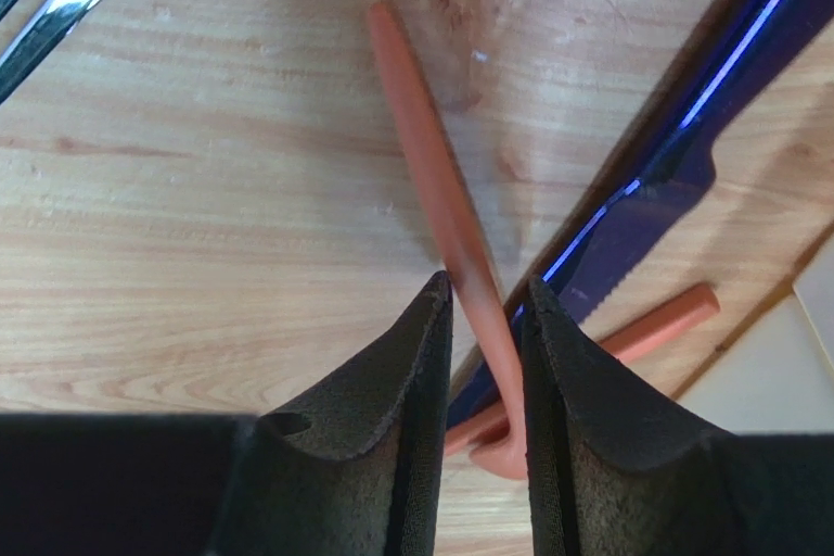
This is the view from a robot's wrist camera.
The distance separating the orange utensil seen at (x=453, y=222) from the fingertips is 2.5cm.
